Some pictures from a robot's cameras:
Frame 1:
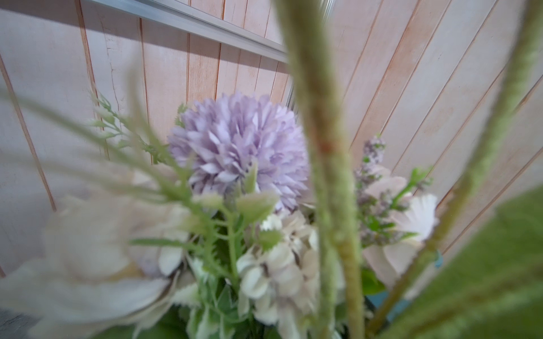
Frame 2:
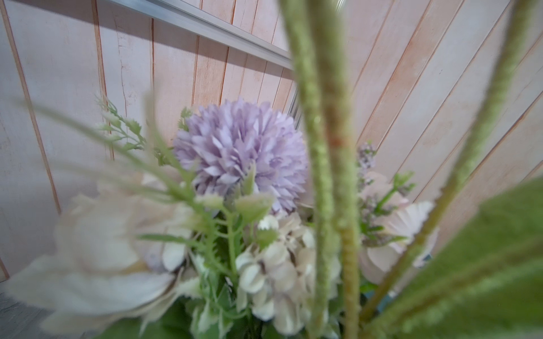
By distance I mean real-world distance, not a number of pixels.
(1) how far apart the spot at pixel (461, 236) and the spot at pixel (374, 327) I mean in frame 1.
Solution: Going straight from the spot at pixel (461, 236) to the spot at pixel (374, 327) covers 23.0 inches.
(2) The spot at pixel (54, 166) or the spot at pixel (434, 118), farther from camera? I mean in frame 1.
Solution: Of the two, the spot at pixel (54, 166) and the spot at pixel (434, 118), the farther is the spot at pixel (434, 118).
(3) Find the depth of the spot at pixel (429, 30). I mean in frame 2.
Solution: Measured from the camera, the spot at pixel (429, 30) is 16.3 inches away.
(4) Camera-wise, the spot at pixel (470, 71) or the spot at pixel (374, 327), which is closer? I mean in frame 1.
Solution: Between the spot at pixel (470, 71) and the spot at pixel (374, 327), the one closer to the camera is the spot at pixel (374, 327).
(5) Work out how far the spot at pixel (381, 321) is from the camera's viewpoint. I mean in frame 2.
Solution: From the lens, the spot at pixel (381, 321) is about 1.9 inches away.
